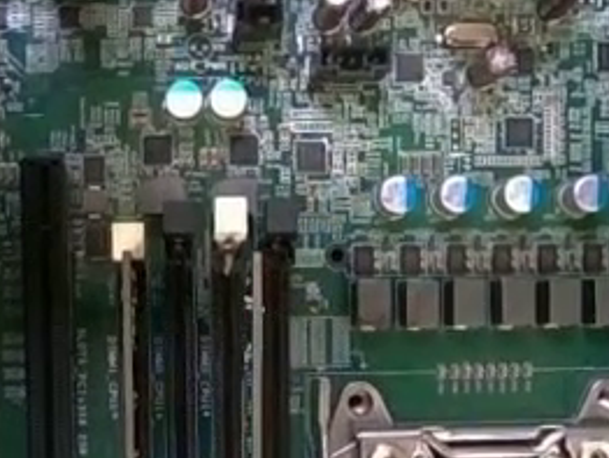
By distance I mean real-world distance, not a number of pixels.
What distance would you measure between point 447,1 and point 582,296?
2.78 inches

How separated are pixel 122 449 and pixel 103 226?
0.160 ft

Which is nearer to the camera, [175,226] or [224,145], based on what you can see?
[175,226]

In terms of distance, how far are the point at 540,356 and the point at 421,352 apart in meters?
0.027

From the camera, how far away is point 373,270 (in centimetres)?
20.5

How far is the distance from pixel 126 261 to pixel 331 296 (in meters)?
0.051

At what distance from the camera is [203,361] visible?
0.635 ft

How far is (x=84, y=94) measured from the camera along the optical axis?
200mm

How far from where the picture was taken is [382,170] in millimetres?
208

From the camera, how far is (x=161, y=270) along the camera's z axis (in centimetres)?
19.2

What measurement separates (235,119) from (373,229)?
3.8cm

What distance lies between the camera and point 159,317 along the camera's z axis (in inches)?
7.58

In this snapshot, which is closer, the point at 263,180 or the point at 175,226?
the point at 175,226

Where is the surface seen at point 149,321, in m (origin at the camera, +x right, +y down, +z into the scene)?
(-0.033, 0.020, 0.192)

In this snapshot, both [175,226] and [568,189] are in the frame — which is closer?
[175,226]

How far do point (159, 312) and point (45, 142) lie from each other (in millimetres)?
45

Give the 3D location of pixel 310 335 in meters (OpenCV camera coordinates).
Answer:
(0.001, 0.024, 0.202)

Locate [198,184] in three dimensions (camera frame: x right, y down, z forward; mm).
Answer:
(-23, -9, 202)

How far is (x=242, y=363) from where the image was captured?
19.5 centimetres

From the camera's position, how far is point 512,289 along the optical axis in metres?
0.203

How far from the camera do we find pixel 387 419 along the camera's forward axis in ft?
0.661
